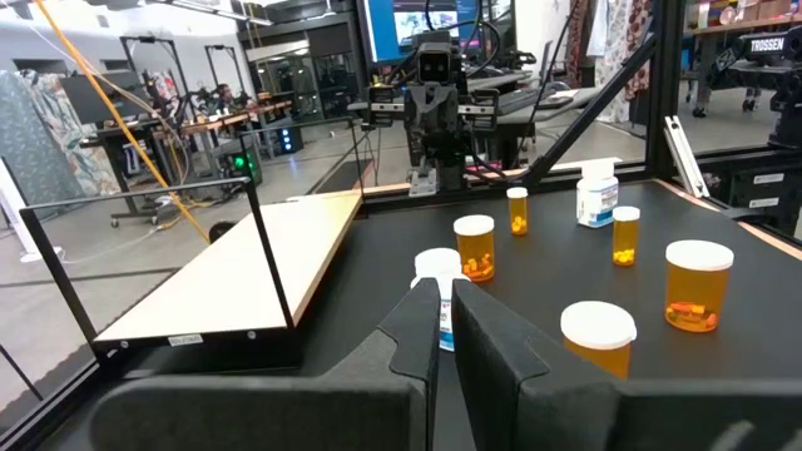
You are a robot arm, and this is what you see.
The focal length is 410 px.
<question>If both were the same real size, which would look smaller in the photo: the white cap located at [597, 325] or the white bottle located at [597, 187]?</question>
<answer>the white bottle</answer>
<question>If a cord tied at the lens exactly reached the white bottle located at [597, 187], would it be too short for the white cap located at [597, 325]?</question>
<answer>no</answer>
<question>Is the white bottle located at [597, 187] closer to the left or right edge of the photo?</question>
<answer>right</answer>
